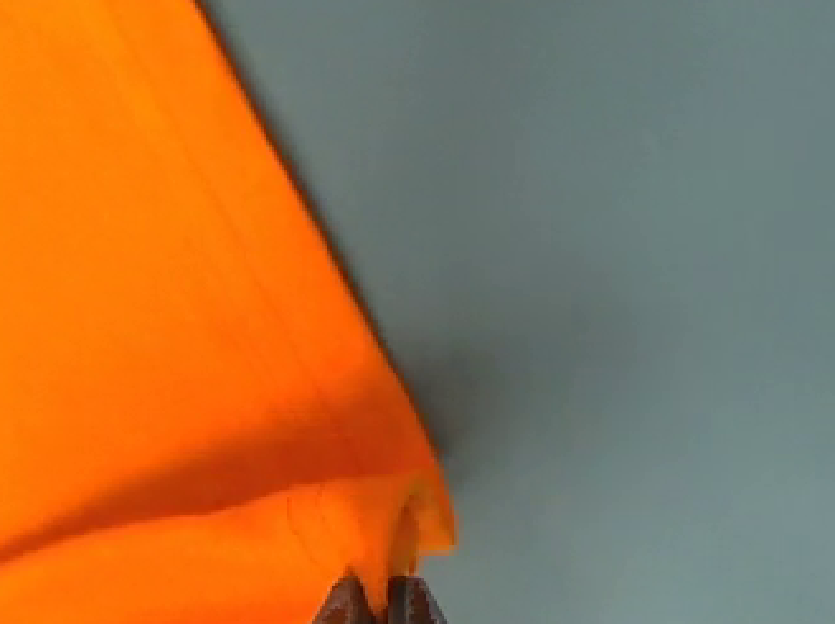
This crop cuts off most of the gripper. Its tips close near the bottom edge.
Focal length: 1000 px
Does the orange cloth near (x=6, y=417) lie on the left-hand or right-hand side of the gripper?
For the orange cloth near (x=6, y=417), it's left.

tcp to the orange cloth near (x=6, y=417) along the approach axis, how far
About 5.2cm.

